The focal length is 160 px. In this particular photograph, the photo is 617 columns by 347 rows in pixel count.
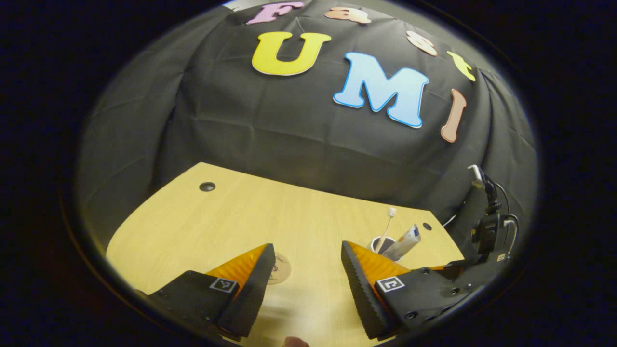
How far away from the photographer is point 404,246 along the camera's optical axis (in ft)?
0.757

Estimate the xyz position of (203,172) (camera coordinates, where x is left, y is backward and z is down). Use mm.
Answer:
(442, -535, -16)

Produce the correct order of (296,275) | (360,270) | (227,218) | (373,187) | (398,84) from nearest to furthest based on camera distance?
(360,270)
(296,275)
(227,218)
(398,84)
(373,187)

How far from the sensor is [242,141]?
66.7cm

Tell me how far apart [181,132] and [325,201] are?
92.3cm

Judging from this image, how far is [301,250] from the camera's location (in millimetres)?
327

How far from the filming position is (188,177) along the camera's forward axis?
18.36 inches

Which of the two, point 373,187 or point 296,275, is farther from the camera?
point 373,187

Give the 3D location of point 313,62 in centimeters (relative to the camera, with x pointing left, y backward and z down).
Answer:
(-1.6, -50.4, -56.4)

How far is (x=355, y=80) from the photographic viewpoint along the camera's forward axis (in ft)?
1.710

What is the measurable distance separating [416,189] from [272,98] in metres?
0.887

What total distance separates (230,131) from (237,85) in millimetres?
263

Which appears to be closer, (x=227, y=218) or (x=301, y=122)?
(x=227, y=218)

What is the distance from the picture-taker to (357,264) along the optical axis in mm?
98

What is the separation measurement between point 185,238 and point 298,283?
28.0 centimetres

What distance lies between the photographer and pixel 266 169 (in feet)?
2.350

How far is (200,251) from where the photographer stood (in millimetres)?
236
